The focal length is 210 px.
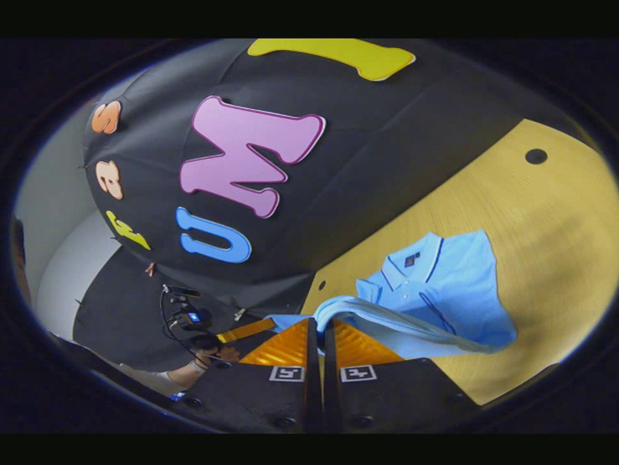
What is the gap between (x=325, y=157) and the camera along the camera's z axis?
0.457 m

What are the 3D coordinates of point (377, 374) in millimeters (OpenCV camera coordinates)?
(26, 63, 60)

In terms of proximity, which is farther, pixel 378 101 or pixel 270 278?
pixel 270 278

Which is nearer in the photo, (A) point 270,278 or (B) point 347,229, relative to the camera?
(B) point 347,229

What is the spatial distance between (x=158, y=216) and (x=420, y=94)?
35.98 inches

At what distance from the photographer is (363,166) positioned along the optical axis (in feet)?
1.539

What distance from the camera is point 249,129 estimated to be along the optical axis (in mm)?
393

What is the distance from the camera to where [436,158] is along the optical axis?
1.363 feet

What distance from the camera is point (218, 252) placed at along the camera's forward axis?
2.497ft

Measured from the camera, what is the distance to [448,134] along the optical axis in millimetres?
349

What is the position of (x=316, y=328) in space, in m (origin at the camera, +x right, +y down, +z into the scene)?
(0.004, 0.070, 0.119)

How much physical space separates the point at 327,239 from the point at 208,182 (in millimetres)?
441

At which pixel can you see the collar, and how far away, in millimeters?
(411,261), 422 millimeters

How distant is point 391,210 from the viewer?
1.950ft

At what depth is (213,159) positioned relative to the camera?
18.12 inches

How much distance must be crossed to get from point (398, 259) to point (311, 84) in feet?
1.610

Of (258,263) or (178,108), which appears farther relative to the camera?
(258,263)

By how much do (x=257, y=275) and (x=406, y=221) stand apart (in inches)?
26.61
